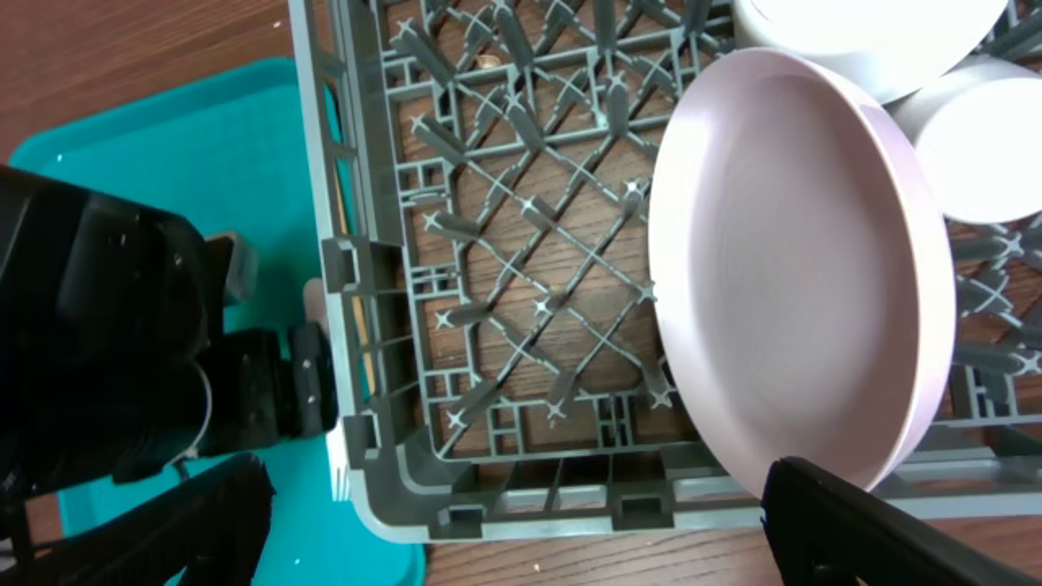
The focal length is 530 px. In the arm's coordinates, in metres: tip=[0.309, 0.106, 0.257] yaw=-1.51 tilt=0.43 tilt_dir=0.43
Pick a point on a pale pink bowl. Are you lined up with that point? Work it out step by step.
Pale pink bowl: pixel (805, 279)
Going straight down, the gripper lands at: (583, 333)
Gap right in the image ≈ 0.095 m
Gap up in the image ≈ 0.037 m
Image right, in the arm's axes = (cos(yaw), sin(yaw)) = (cos(-1.51), sin(-1.51)) = (0.061, -0.998)
Image up, in the arm's axes = (-sin(yaw), cos(yaw)) = (0.998, 0.061)
Move = gap right · image right + gap up · image up = 0.095 · (0.061, -0.998) + 0.037 · (0.998, 0.061) = (0.043, -0.093) m
Goal = tip + move = (0.309, 0.106) + (0.043, -0.093) = (0.352, 0.013) m
Length of the move = √(0.043² + (-0.093)²) = 0.102 m
Lined up (within 0.02 m)? 0.102 ≥ 0.02, so no
